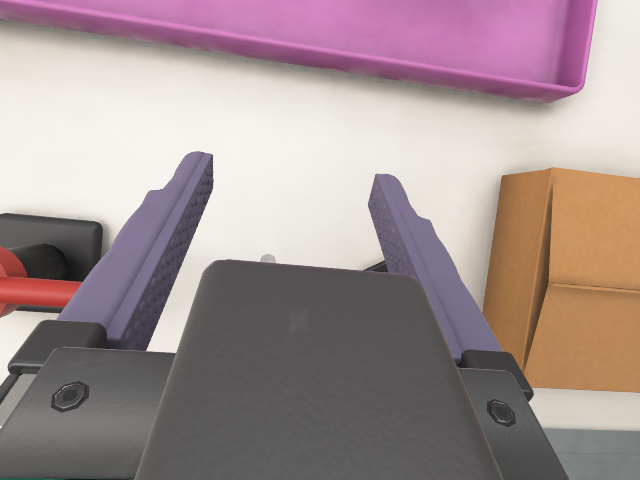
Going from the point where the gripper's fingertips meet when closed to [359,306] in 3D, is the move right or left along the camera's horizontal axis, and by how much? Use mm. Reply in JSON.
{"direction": "right", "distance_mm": 16}

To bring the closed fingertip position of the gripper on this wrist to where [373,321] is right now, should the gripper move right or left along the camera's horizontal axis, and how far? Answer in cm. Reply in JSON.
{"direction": "right", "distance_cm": 1.8}

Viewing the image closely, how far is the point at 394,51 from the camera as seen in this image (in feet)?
1.006

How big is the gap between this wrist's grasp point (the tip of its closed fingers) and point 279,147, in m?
0.152

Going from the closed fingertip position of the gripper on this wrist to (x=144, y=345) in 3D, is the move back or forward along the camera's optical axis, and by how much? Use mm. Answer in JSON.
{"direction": "back", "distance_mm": 75}

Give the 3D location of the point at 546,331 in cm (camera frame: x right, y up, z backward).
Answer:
(16.9, -6.8, -27.5)

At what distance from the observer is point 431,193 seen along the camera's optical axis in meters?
0.327

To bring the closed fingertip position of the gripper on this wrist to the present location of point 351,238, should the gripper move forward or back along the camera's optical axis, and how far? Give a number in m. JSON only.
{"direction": "forward", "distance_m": 0.156}

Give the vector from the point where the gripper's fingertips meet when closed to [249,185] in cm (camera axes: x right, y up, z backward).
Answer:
(-4.7, 1.9, -14.2)

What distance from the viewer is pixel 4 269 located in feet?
0.697

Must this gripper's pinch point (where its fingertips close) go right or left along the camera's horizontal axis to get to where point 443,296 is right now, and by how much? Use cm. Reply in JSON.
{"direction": "right", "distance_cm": 4.5}

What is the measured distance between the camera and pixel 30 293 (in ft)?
0.684

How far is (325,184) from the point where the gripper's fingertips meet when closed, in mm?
151

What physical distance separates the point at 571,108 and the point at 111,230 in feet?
1.362

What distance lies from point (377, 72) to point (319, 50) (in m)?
0.054

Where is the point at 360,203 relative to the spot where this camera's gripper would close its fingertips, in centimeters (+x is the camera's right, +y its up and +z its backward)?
(4.7, 0.5, -15.4)

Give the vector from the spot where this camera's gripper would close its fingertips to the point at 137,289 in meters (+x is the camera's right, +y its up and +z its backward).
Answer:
(-0.031, -0.039, 0.079)

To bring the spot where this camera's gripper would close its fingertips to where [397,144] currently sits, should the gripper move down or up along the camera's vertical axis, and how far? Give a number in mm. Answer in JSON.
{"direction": "up", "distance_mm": 56}

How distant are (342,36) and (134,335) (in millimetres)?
294

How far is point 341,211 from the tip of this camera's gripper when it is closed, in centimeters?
15.6
